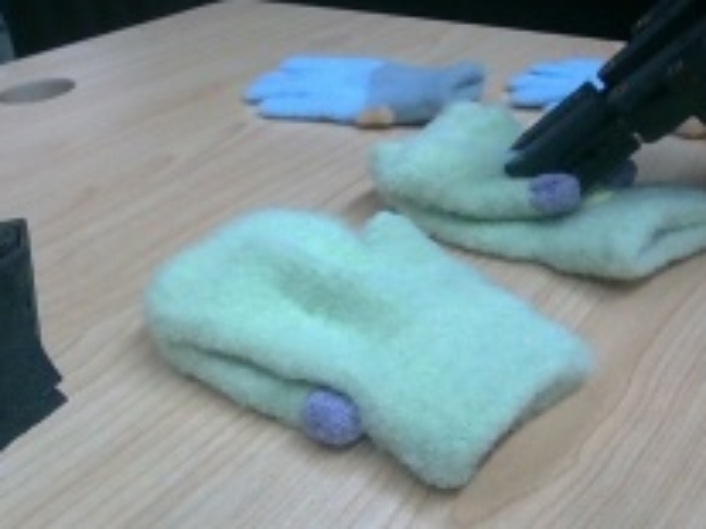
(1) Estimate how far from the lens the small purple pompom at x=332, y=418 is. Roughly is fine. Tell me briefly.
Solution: About 18 cm from the camera.
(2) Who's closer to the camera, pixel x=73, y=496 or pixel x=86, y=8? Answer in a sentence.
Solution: Pixel x=73, y=496 is closer to the camera.
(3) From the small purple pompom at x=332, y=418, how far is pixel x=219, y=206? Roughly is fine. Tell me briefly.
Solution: About 15 cm apart.
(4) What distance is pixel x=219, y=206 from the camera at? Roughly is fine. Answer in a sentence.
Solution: Pixel x=219, y=206 sits about 30 cm away.
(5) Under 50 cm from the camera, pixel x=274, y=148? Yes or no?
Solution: yes
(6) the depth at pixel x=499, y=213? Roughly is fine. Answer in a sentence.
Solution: Pixel x=499, y=213 sits about 26 cm away.
